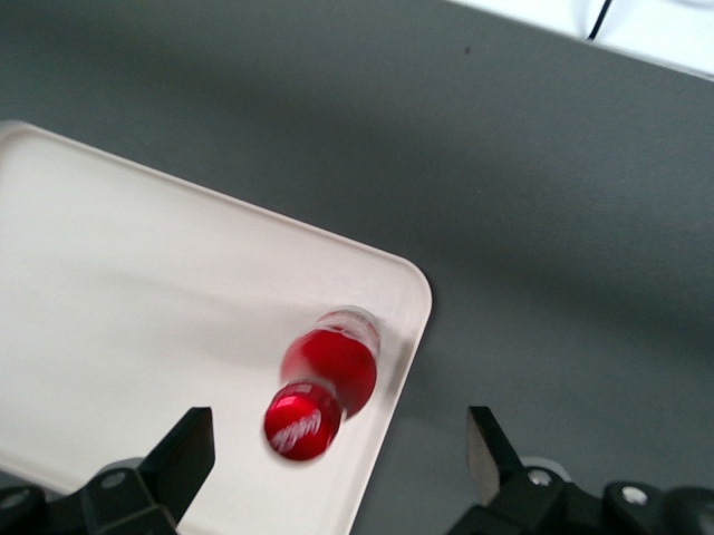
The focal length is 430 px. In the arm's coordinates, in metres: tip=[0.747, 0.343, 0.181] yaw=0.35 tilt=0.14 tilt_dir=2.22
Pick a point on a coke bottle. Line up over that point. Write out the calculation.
Coke bottle: pixel (328, 370)
Where the gripper would land: (349, 370)
Error right in the picture ≈ -0.010 m
Error up in the picture ≈ 0.001 m
Picture right, in the arm's axes = (cos(yaw), sin(yaw)) = (cos(0.35), sin(0.35)) = (0.939, 0.343)
Picture up, in the arm's axes = (-sin(yaw), cos(yaw)) = (-0.343, 0.939)
Move = error right · picture right + error up · picture up = -0.010 · (0.939, 0.343) + 0.001 · (-0.343, 0.939) = (-0.010, -0.002) m
Goal = tip + move = (0.747, 0.343) + (-0.010, -0.002) = (0.737, 0.341) m
Length of the move = √((-0.010)² + (-0.002)²) = 0.010 m
Lined up before moving (within 0.02 m)? 0.010 < 0.02, so yes
